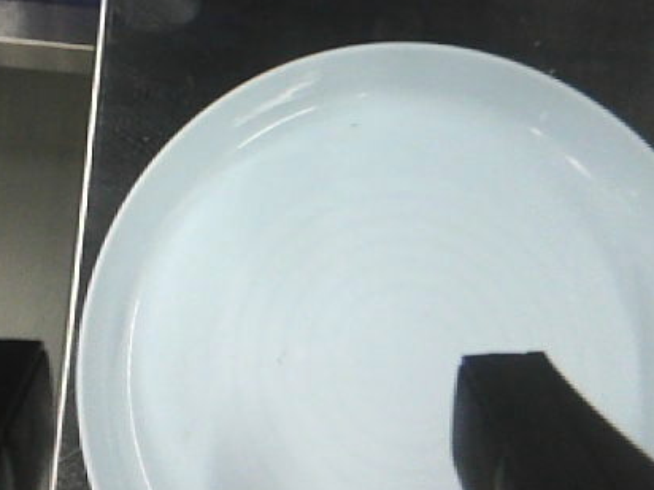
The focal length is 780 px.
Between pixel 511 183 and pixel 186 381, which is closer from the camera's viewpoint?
pixel 186 381

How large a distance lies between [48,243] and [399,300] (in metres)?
0.865

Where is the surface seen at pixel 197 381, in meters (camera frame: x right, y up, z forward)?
(-0.035, -0.037, 0.212)

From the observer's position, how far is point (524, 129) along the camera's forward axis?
0.237 meters

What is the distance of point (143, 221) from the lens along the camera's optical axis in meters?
0.211

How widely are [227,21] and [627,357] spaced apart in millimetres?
151

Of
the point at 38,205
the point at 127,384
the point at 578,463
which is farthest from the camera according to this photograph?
the point at 38,205

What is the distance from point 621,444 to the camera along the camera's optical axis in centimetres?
9.3

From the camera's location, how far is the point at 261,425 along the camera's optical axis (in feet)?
0.695

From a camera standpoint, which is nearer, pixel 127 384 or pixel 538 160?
pixel 127 384

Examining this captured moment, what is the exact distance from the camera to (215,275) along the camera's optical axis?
218mm

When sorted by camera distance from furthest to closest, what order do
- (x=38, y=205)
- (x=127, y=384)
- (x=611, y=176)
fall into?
(x=38, y=205)
(x=611, y=176)
(x=127, y=384)

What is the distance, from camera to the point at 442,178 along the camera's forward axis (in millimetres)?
234

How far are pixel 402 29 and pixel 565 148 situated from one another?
0.060 metres

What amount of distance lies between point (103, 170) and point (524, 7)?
5.50 inches

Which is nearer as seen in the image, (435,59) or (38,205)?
(435,59)

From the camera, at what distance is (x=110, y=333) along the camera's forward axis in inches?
8.18

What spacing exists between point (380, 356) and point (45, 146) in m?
0.914

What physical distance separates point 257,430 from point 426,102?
0.106 m

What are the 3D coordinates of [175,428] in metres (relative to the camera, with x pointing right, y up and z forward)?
(-0.040, -0.049, 0.208)

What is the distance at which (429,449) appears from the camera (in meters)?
0.216

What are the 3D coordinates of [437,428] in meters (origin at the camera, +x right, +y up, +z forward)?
(0.029, -0.049, 0.218)

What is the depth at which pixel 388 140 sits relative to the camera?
23.1 centimetres
